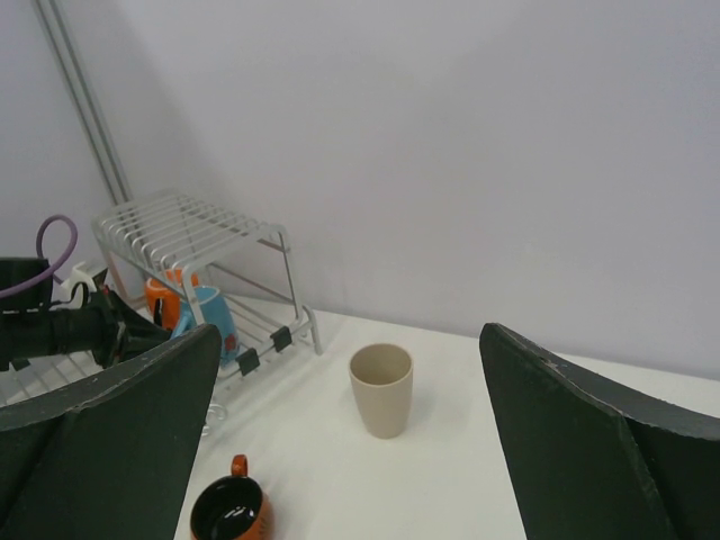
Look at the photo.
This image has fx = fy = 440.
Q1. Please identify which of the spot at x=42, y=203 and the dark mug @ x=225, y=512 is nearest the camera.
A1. the dark mug @ x=225, y=512

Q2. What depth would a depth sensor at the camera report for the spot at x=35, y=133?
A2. 0.733 m

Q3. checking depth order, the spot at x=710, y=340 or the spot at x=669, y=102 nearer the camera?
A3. the spot at x=669, y=102

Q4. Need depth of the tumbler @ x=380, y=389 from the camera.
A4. 0.503 m

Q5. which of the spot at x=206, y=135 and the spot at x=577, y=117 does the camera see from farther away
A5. the spot at x=206, y=135

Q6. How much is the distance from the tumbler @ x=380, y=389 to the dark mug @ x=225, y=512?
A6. 0.210 m

